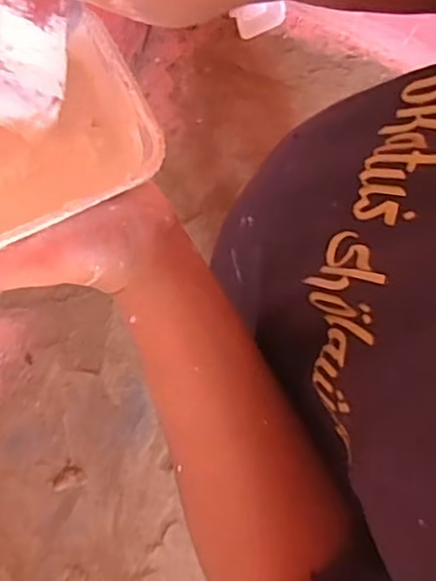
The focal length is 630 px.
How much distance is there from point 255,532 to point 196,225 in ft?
4.018

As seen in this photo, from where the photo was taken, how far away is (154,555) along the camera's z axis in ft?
4.858

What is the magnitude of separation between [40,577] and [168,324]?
4.352 feet

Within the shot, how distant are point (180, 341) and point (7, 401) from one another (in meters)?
1.229

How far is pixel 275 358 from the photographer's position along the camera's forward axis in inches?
15.38

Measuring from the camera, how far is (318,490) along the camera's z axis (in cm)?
37.7

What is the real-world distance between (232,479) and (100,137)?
19.8 centimetres

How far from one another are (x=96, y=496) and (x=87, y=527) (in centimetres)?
9.5

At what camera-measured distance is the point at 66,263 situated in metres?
0.319

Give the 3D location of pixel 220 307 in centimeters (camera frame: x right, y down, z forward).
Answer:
(0.0, 0.7, 37.8)

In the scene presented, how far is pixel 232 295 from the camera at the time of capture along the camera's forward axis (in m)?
0.432

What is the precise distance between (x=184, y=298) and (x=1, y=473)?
1.280 m

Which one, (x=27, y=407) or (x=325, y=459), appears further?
(x=27, y=407)

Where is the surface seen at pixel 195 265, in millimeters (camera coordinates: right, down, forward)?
(-15, -16, 372)

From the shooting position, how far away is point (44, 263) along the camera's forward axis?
31.4 cm

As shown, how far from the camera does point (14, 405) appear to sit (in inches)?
58.15

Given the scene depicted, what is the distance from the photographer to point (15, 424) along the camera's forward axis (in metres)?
1.476

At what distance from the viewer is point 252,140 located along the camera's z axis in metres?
1.587

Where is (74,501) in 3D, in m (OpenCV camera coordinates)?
(-0.326, 0.455, 1.462)
